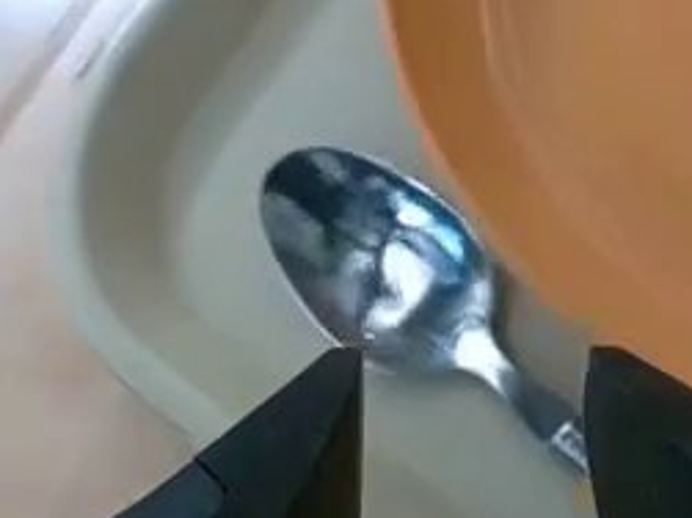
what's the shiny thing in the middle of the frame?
A metal spoon

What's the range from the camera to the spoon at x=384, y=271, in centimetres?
It's roughly 20.7 cm from the lens.

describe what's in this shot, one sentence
A shiny metal spoon lies in a pale tray-like container next to a large orange item, with two dark gripper fingers at the bottom of the view.

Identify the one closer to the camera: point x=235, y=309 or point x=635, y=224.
That would be point x=635, y=224.

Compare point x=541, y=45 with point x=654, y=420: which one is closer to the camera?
point x=654, y=420

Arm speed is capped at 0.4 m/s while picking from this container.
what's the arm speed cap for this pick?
The arm speed is capped at 0.4 m/s.

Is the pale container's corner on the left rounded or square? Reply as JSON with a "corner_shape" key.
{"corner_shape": "rounded"}

